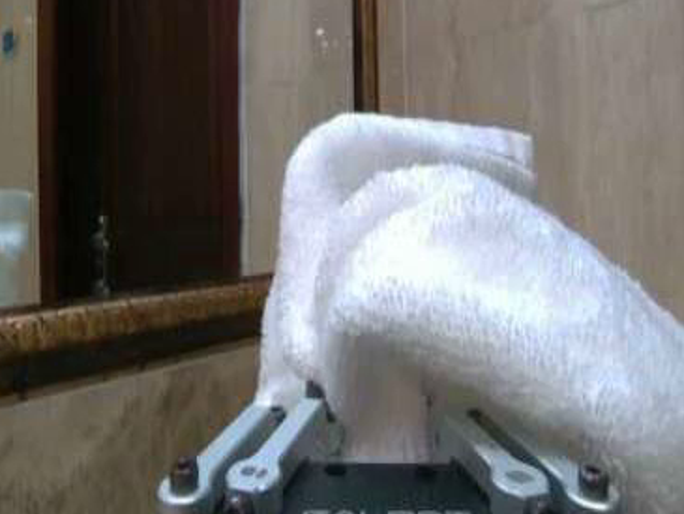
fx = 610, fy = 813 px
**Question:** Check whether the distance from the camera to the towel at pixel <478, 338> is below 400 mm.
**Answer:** yes

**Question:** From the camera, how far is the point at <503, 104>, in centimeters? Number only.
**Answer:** 79.9

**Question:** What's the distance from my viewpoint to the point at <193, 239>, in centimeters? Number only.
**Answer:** 125.6

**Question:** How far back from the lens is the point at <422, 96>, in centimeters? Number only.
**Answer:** 87.1

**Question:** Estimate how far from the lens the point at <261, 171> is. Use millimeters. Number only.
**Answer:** 1055

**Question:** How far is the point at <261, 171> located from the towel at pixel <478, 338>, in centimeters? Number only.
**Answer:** 91.6

